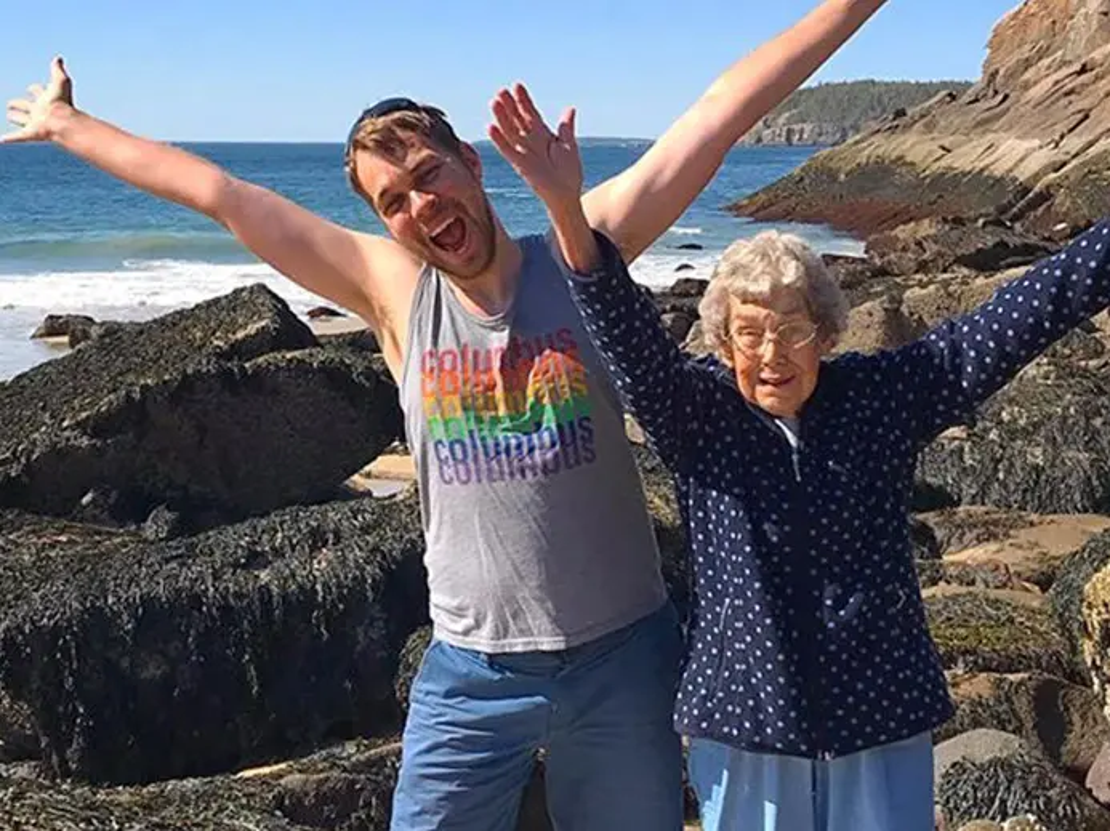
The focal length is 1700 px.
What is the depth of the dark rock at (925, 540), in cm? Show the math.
Edge pixels: (916, 515), (927, 560)
Real span ≈ 21.4 cm
Span in the image = sqrt((927 - 916)^2 + (560 - 515)^2) = 46 px
Distance from the camera = focal length * real span / span in the image = 1700 * 21.4 / 46 = 790.9 cm
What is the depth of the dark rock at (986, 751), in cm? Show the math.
Edge pixels: (934, 773), (1028, 743)
Real span ≈ 28.0 cm
Span in the image = sqrt((1028 - 934)^2 + (773 - 743)^2) = 99 px
Distance from the camera = focal length * real span / span in the image = 1700 * 28.0 / 99 = 480.8 cm
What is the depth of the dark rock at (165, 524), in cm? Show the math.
Edge pixels: (140, 525), (185, 525)
Real span ≈ 21.7 cm
Span in the image = 185 - 140 = 45 px
Distance from the camera = focal length * real span / span in the image = 1700 * 21.7 / 45 = 819.8 cm
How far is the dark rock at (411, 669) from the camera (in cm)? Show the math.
Edge pixels: (429, 625), (401, 710)
Real span ≈ 30.8 cm
Span in the image = sqrt((429 - 401)^2 + (710 - 625)^2) = 89 px
Distance from the camera = focal length * real span / span in the image = 1700 * 30.8 / 89 = 588.3 cm
